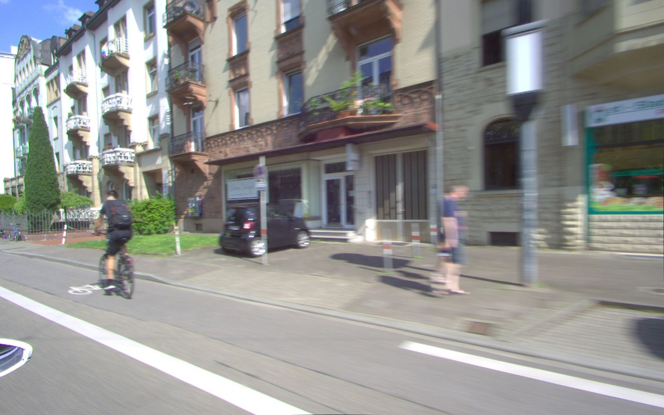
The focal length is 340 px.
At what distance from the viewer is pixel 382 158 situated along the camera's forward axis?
12360mm

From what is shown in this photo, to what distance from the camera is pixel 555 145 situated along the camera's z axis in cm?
898

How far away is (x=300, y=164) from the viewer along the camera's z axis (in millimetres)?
15339

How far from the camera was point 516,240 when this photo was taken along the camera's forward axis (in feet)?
31.7

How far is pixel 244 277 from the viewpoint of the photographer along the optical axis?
7.75 meters

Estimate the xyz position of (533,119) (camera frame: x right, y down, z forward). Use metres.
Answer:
(3.41, -1.54, 5.75)

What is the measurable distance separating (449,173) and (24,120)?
49955 millimetres

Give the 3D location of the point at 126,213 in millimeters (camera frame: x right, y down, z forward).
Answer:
(-3747, 0, 6181)

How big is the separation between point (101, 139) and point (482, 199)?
29.6 metres

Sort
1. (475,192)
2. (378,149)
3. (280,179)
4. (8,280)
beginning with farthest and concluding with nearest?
(280,179) → (378,149) → (475,192) → (8,280)

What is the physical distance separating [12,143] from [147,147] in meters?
43.0

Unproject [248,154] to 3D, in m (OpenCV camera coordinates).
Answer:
(-3.74, -2.52, 15.10)

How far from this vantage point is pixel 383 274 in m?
7.14

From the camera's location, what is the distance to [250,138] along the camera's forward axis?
16.4m

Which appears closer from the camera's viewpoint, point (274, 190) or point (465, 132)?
point (465, 132)

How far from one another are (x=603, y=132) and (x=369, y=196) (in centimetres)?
866

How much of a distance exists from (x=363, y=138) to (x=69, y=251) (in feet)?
38.4

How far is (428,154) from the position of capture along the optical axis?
11.3 metres

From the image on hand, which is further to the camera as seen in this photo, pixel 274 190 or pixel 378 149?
pixel 274 190

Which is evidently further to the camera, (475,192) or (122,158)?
(122,158)

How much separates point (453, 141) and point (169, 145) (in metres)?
17.1

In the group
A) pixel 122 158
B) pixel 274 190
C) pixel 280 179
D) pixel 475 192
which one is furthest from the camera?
pixel 274 190

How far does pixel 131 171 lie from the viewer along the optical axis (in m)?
23.1
